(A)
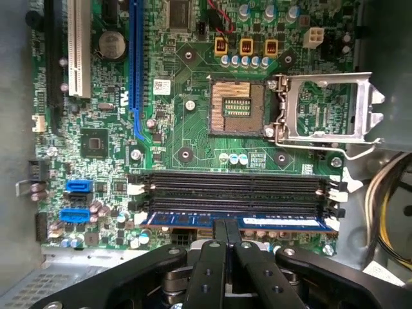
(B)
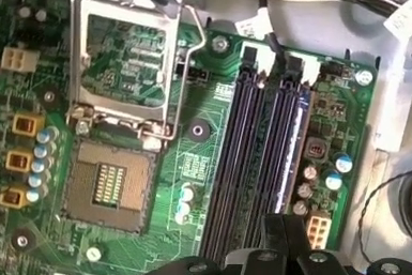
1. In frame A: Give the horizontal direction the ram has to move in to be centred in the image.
Left.
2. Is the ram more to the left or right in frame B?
Right.
